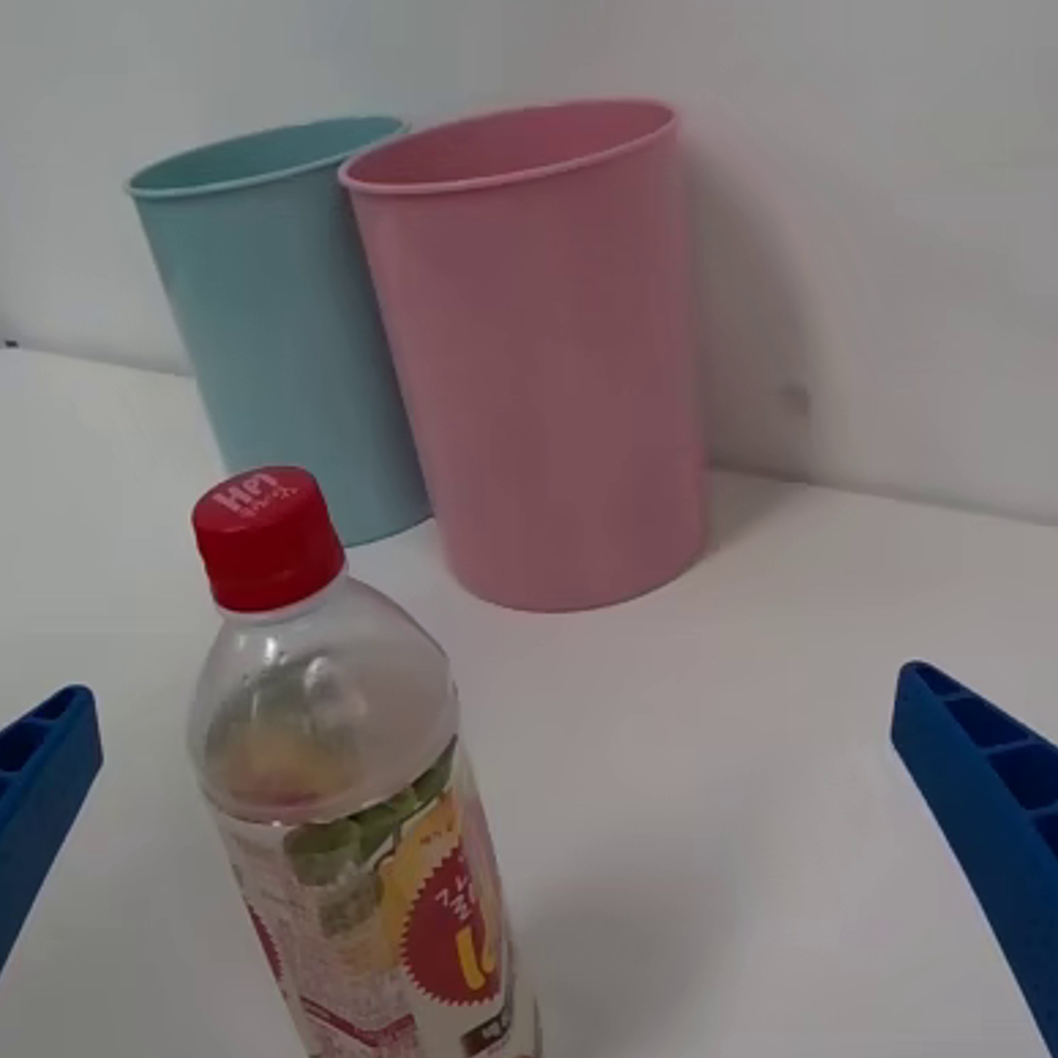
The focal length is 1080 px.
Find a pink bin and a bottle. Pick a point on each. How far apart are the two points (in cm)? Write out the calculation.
Pink bin: pixel (541, 306), depth ≈ 46.6 cm
Bottle: pixel (331, 756), depth ≈ 24.6 cm
Gap in the image plane ≈ 13.6 cm
Depth gap = 46.6 − 24.6 = 22.0 cm
Total distance = √(gap in the image plane² + depth gap²) = √(13.6² + 22.0²) = 25.9 cm
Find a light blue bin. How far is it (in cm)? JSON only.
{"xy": [271, 295], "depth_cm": 56.1}
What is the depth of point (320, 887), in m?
0.25
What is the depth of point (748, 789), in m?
0.41
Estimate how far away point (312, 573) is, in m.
0.24
